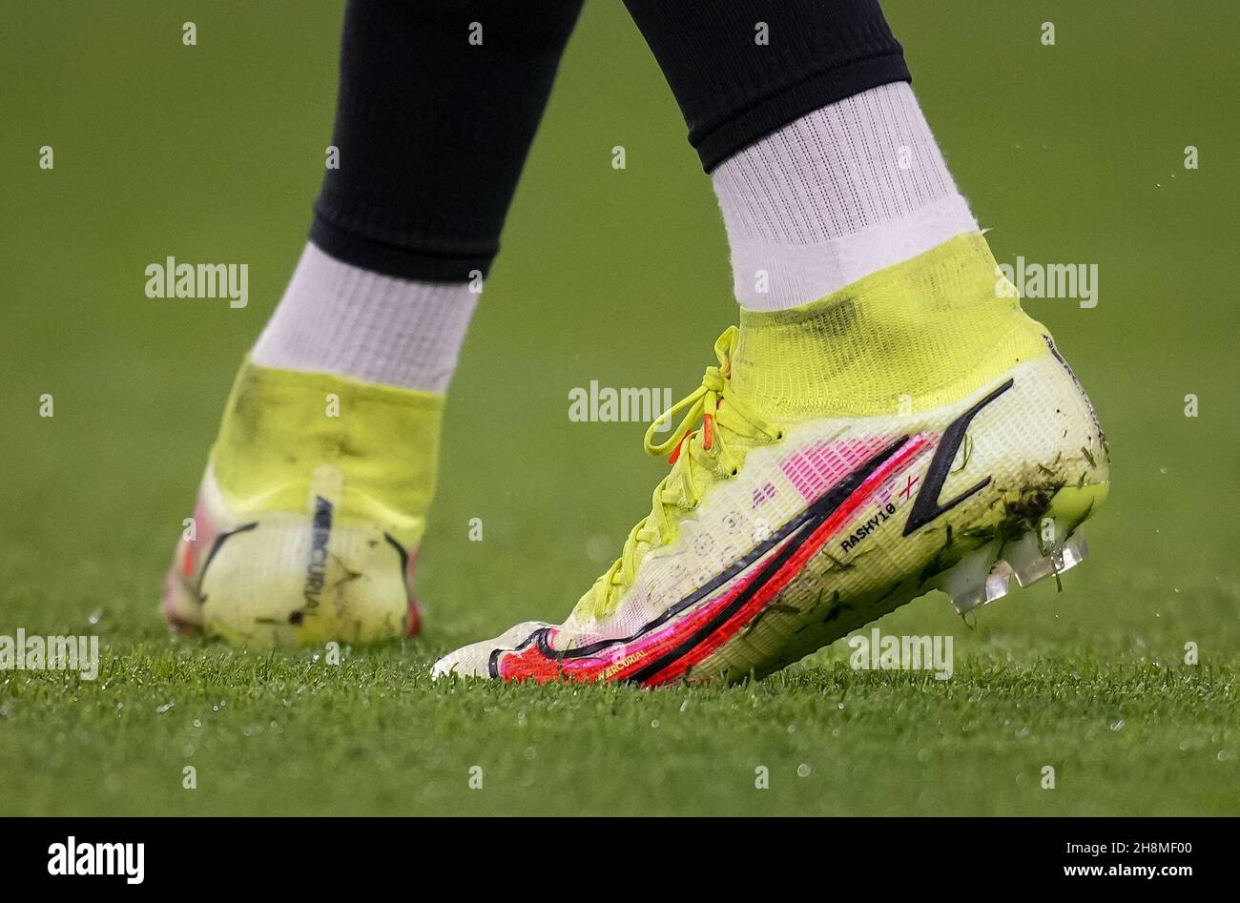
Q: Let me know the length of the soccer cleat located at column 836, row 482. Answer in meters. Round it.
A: 0.28 meters.
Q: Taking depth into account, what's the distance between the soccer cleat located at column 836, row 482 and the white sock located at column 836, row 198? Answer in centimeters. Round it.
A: 11 centimeters.
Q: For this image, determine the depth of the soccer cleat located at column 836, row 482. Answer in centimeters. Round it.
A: 98 centimeters.
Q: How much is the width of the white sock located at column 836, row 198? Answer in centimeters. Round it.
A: 9 centimeters.
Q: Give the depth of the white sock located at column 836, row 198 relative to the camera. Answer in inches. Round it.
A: 38 inches.
